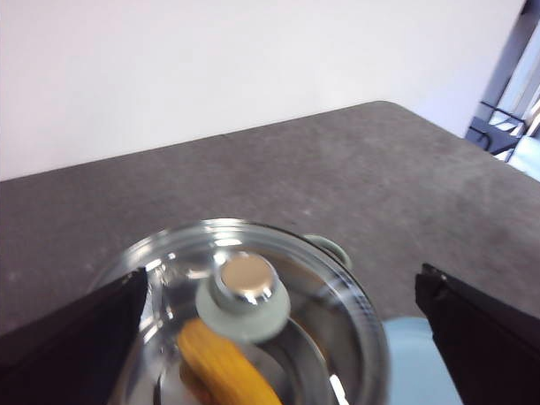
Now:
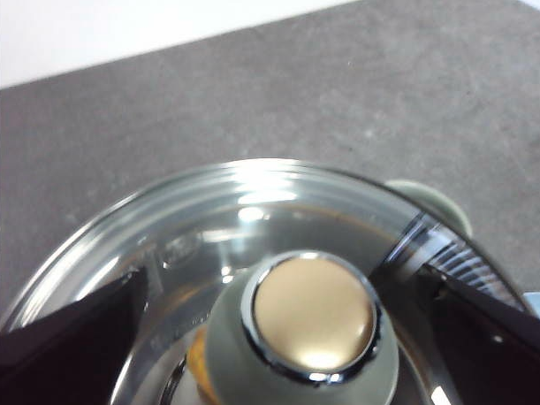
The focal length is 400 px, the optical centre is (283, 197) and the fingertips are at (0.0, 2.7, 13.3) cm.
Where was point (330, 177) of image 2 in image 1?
[269, 231]
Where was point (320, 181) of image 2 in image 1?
[262, 233]
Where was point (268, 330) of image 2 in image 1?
[228, 283]
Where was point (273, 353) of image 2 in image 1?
[230, 291]
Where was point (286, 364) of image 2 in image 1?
[235, 295]
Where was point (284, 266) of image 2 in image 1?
[235, 260]
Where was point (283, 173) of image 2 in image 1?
[240, 228]
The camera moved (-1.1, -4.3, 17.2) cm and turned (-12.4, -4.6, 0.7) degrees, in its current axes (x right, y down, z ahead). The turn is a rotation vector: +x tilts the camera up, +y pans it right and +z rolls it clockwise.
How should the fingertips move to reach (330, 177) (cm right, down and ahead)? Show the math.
Match in image 1: (269, 231)
Lens distortion: small
Corrected for the turn = (269, 231) rotated by (12.4, 4.6, -0.7) degrees = (301, 144)
Parallax in y = 144 − 177 = -33 px
Pixels from centre = 144 − 197 = -53 px
Depth = (focal length × move down − pixels from centre × move ahead) ÷ parallax = (400 × (-4.3) − (-53) × 17.2) ÷ (-33) = (-1720 − (-911.6)) ÷ (-33) = -808.4 ÷ (-33) = 24.5 cm
Right of the camera = (x − centre x) × depth ÷ focal length = (330 − 283) × 24.5 ÷ 400 = 2.9 cm
Down from the camera = (y − centre y) × depth ÷ focal length = (177 − 197) × 24.5 ÷ 400 = -1.2 cm
Offset = (right, down, depth) − fingertips = (2.9, -1.2, 24.5) − (0.0, 2.7, 13.3) = (2.9, -3.9, 11.2) cm
If I closed now, would that point be between the fingertips? no
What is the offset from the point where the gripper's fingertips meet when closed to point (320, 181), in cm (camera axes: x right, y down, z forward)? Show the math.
Match in image 1: (262, 233)
Lens distortion: small
Corrected for the turn = (262, 233) rotated by (12.4, 4.6, -0.7) degrees = (294, 146)
Parallax in y = 146 − 181 = -35 px
Pixels from centre = 146 − 197 = -51 px
Depth = (focal length × move down − pixels from centre × move ahead) ÷ parallax = (400 × (-4.3) − (-51) × 17.2) ÷ (-35) = (-1720 − (-877.2)) ÷ (-35) = -842.8 ÷ (-35) = 24.1 cm
Right of the camera = (x − centre x) × depth ÷ focal length = (320 − 283) × 24.1 ÷ 400 = 2.2 cm
Down from the camera = (y − centre y) × depth ÷ focal length = (181 − 197) × 24.1 ÷ 400 = -1.0 cm
Offset = (right, down, depth) − fingertips = (2.2, -1.0, 24.1) − (0.0, 2.7, 13.3) = (2.2, -3.7, 10.8) cm
If I closed now, would that point be between the fingertips? no
